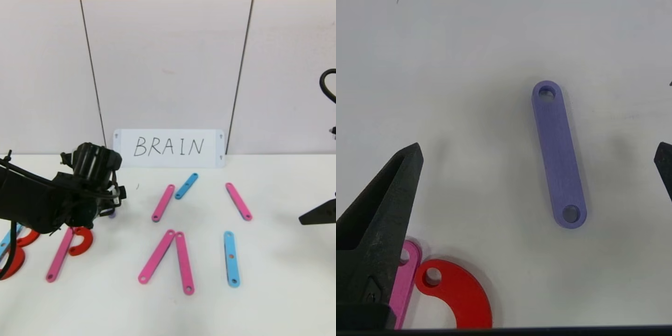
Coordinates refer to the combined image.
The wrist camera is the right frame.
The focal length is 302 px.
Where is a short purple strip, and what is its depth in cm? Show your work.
Location: (558, 154)
Edge pixels: (544, 81), (573, 228)
Size in pixels = sqrt((573 - 544)^2 + (228 - 81)^2) = 150 px
Physical size ≈ 8.8 cm
Distance from the camera = focal length * physical size / size in pixels = 302 * 8.8 / 150 = 17.7 cm
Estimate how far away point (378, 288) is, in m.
0.079
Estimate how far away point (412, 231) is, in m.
0.171
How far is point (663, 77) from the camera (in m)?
0.194
